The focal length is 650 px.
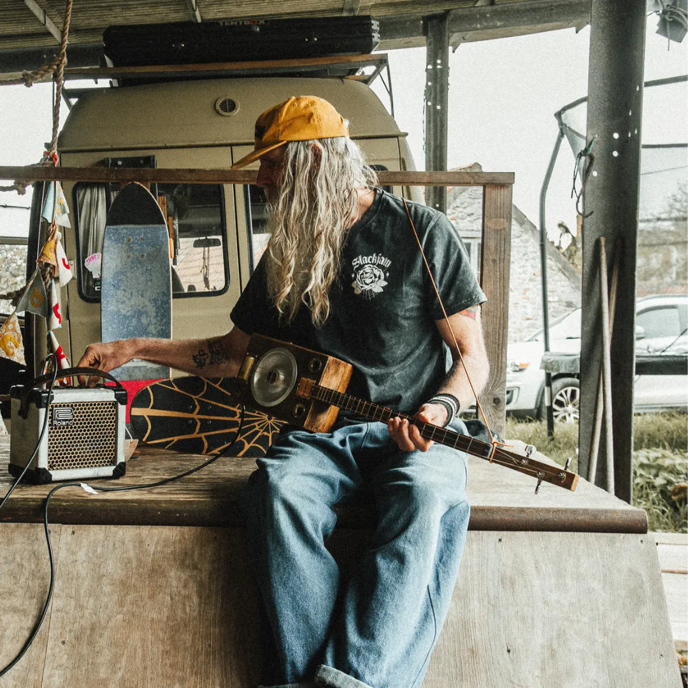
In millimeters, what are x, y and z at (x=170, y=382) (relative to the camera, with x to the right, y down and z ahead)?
(-692, 154, 2598)

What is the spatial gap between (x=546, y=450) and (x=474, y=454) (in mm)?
5142

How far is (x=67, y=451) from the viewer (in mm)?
1882

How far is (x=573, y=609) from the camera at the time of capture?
167 cm

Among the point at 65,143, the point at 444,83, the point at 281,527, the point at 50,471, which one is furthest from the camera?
the point at 444,83

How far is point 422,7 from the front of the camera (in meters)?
5.98

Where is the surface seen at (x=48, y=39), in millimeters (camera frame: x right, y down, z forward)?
(-2822, -2901, 6215)

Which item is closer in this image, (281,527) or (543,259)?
(281,527)

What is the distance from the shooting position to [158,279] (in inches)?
148

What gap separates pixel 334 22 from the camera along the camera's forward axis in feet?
15.2

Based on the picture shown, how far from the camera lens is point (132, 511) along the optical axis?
1.75 m

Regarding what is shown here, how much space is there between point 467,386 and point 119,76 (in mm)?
4018

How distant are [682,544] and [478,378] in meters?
2.37

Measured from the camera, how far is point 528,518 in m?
1.71

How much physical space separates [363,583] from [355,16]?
4228mm

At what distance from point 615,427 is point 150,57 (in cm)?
397

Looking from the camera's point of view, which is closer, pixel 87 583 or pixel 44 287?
pixel 87 583

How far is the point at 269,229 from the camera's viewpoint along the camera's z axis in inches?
85.0

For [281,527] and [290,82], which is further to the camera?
[290,82]

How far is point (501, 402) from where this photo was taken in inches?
103

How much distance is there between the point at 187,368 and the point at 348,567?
925mm

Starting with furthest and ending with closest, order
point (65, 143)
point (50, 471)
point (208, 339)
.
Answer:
point (65, 143) → point (208, 339) → point (50, 471)

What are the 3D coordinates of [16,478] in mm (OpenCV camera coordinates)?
(-951, 390, 1894)
